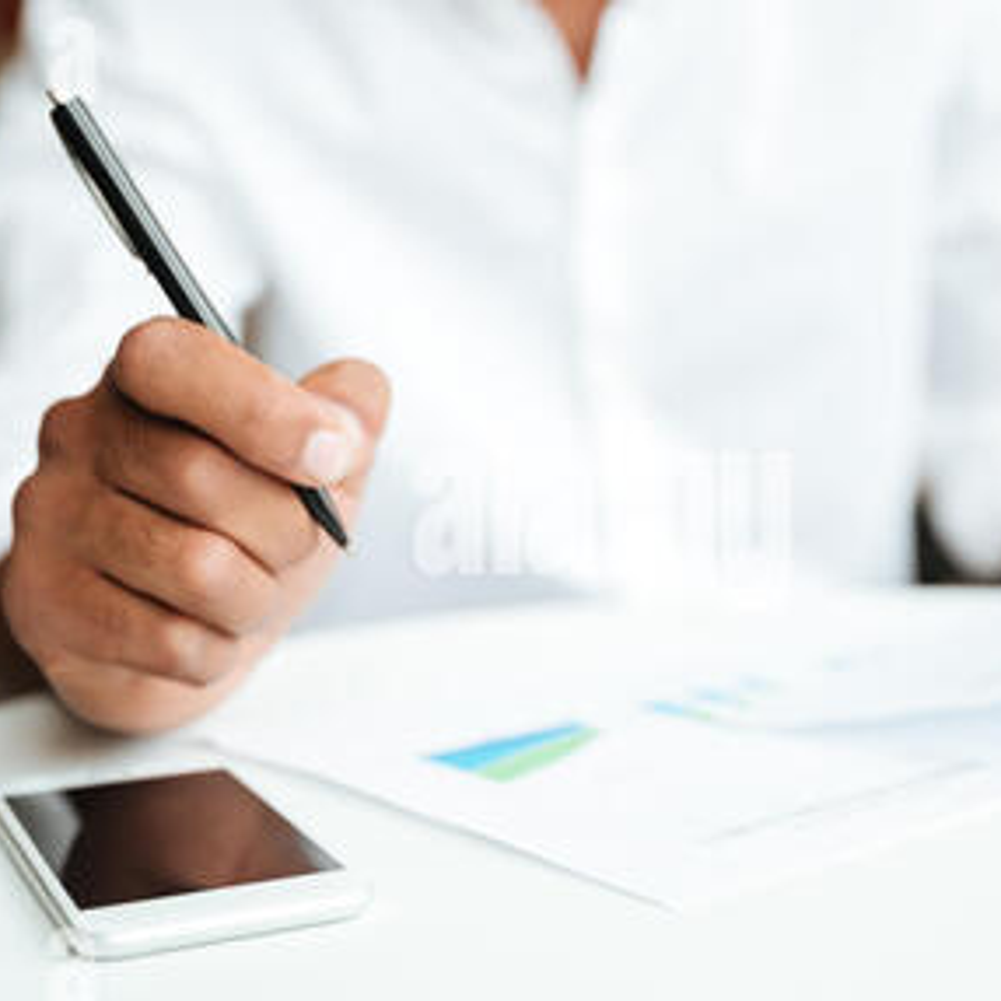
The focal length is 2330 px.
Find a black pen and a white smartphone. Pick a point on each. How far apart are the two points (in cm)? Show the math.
Black pen: pixel (155, 250), depth ≈ 60.4 cm
White smartphone: pixel (166, 859), depth ≈ 59.3 cm
Gap in the image plane ≈ 15.7 cm
Depth gap = 60.4 − 59.3 = 1.1 cm
Distance = √(gap in the image plane² + depth gap²) = √(15.7² + 1.1²) = 15.7 cm
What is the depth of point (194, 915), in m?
0.559
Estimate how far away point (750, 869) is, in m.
0.605
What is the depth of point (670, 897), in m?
0.589
